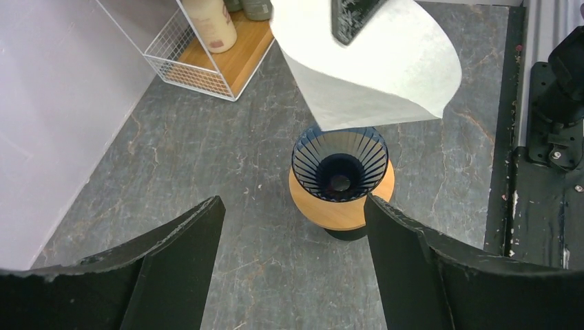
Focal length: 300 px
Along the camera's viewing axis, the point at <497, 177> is 45.8 centimeters out.
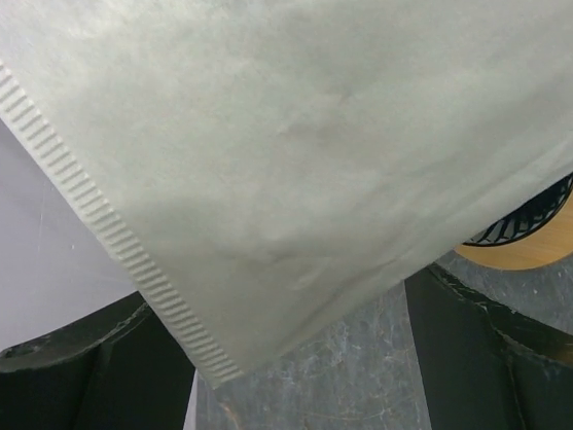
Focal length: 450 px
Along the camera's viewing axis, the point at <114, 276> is 62.1 centimeters out.
